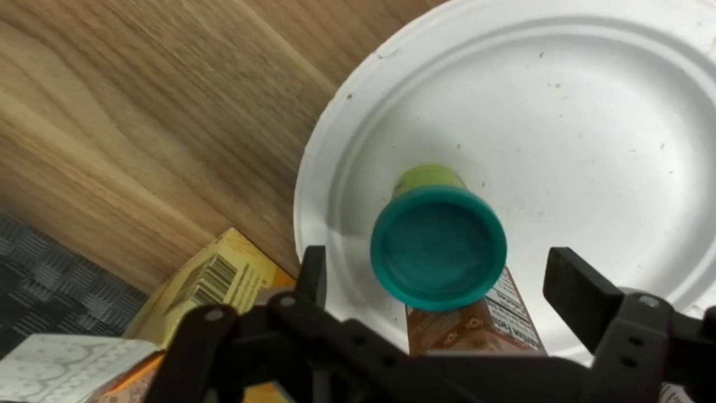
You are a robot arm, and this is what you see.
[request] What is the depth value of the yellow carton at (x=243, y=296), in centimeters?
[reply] 19.4 centimeters
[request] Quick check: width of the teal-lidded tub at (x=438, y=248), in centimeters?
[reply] 4.8 centimeters
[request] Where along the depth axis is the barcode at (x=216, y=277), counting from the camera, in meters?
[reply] 0.186 meters
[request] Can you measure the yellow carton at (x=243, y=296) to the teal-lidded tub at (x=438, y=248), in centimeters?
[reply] 9.8 centimeters
